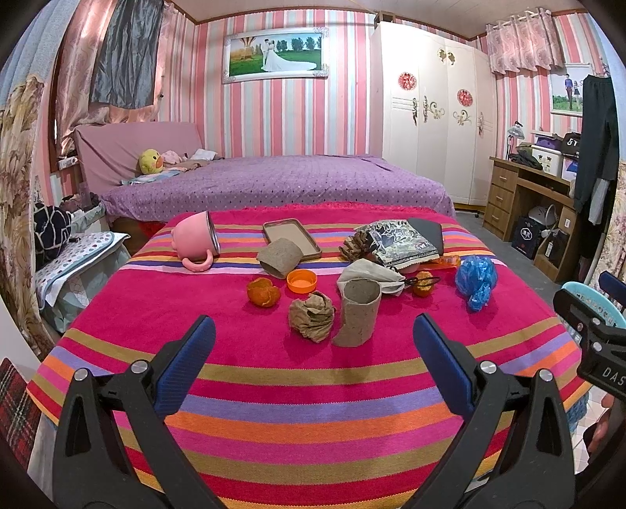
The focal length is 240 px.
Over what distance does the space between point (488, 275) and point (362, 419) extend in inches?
9.24

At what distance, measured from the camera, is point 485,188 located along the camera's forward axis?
94.83 inches

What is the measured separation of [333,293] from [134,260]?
374 millimetres

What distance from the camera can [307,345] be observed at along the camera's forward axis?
227 millimetres

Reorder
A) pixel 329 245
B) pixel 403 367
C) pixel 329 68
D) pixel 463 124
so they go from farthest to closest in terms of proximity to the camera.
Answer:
1. pixel 329 68
2. pixel 463 124
3. pixel 329 245
4. pixel 403 367

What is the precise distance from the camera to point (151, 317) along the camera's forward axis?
0.807ft

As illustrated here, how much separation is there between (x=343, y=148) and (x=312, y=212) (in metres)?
2.647

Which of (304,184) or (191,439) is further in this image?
(304,184)

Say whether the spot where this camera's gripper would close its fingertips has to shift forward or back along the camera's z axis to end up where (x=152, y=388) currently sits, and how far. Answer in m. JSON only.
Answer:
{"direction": "back", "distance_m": 0.074}

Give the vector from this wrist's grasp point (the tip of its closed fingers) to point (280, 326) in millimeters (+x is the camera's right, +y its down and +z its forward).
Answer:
(-35, 49, 121)

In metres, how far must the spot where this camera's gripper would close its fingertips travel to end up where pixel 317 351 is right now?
0.112

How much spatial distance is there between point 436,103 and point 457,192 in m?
1.076

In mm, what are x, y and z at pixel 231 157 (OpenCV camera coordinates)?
(-1061, -1203, 2884)

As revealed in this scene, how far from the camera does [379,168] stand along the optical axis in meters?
1.595

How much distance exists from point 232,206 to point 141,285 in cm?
87.1

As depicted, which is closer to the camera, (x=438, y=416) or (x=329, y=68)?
(x=438, y=416)

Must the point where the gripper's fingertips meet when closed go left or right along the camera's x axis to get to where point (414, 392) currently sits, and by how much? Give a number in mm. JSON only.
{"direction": "right", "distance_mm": 89}

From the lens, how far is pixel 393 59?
1860 millimetres

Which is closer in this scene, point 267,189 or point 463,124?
point 267,189

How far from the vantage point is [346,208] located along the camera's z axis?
563 mm

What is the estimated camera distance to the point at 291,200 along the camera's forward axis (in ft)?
3.661

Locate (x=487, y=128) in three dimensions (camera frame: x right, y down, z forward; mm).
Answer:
(2135, -1476, 2096)

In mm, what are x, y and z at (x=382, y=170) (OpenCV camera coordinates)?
(462, -518, 1499)

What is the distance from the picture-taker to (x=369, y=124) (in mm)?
2719

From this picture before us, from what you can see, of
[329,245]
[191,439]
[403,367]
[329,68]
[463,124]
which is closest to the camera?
[191,439]

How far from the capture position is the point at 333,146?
2.860 metres

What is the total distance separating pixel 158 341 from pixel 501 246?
233.6 centimetres
